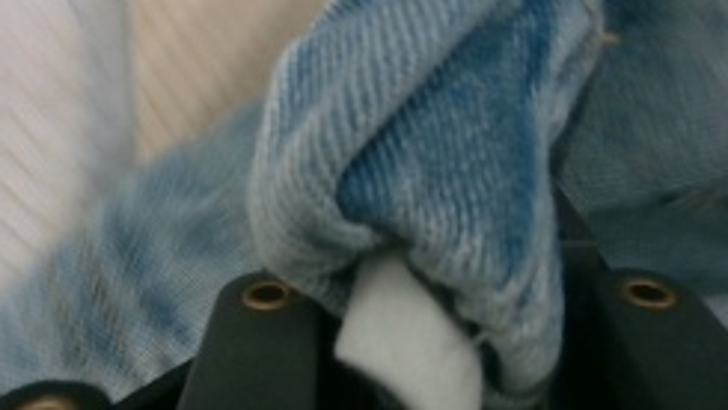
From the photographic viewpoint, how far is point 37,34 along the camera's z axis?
21.4 centimetres

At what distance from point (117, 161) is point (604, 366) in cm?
16.8

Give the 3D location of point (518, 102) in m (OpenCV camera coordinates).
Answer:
(0.018, -0.012, 0.073)

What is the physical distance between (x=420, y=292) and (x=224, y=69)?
166mm

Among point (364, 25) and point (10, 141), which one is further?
point (10, 141)

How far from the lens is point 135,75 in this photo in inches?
8.41

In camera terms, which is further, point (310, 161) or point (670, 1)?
point (670, 1)

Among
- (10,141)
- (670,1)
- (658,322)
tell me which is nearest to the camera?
(658,322)

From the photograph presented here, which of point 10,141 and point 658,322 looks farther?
point 10,141

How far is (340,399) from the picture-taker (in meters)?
0.07

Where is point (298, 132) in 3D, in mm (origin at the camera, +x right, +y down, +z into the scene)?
(-7, -8, 71)

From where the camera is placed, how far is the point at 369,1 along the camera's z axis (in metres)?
0.07

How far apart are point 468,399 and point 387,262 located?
0.02 metres

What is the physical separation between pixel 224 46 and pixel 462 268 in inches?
6.95

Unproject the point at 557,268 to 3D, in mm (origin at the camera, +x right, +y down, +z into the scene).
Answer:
(22, 7, 73)

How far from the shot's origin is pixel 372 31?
7.2 cm

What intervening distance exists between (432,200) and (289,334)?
0.02 meters

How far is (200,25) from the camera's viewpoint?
22.5 cm

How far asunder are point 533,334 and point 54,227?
0.524 feet

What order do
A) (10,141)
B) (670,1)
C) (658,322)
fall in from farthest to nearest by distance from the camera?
(10,141), (670,1), (658,322)

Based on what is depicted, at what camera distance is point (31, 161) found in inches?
7.68

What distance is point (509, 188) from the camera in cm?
7.0

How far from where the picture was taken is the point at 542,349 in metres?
0.07
